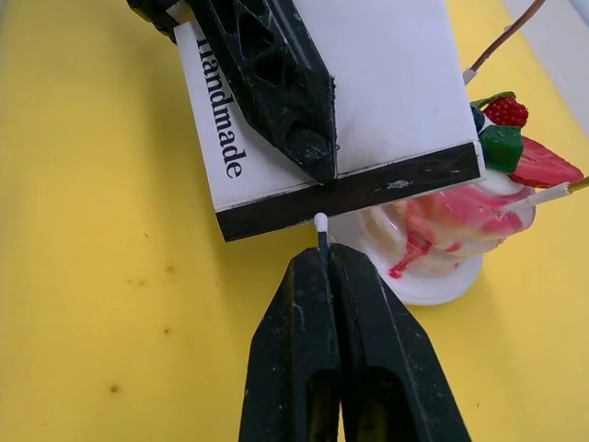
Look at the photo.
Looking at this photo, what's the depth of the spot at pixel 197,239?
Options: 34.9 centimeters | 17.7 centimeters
17.7 centimeters
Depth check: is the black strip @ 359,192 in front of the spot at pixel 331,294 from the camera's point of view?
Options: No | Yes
No
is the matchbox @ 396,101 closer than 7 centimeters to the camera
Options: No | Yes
No
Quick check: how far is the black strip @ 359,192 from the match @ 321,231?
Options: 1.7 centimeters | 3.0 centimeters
1.7 centimeters
